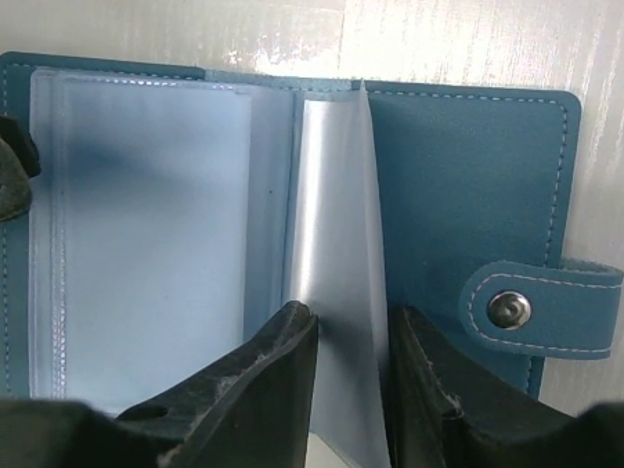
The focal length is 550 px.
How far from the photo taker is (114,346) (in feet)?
0.55

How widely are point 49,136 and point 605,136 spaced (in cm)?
15.7

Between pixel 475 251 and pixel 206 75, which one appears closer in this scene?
pixel 475 251

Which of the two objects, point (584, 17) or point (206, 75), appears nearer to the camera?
point (584, 17)

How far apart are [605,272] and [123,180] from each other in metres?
0.13

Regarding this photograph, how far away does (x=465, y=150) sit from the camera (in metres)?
0.14

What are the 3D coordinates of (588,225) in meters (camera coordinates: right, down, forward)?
(0.075, -0.002, 0.139)

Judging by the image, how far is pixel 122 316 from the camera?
0.17m

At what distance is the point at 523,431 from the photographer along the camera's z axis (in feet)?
0.21

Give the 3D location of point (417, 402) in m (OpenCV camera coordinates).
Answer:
(0.017, 0.027, 0.084)

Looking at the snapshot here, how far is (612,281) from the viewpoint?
4.95 inches

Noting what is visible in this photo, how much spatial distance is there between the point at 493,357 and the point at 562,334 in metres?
0.02

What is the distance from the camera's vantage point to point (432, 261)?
0.473ft

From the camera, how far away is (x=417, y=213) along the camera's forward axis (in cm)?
14.4

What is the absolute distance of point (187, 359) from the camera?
16.1cm

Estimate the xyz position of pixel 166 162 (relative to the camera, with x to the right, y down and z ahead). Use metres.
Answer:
(-0.040, -0.019, 0.155)

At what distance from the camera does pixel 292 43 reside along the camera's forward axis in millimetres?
156

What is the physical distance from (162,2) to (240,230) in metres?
0.07

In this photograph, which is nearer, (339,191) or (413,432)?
(413,432)

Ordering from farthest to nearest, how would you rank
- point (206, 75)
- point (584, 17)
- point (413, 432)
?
point (206, 75) > point (584, 17) > point (413, 432)

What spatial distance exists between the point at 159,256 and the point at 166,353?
29mm

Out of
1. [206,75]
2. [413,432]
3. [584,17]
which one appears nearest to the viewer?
[413,432]

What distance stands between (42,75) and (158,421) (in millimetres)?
135
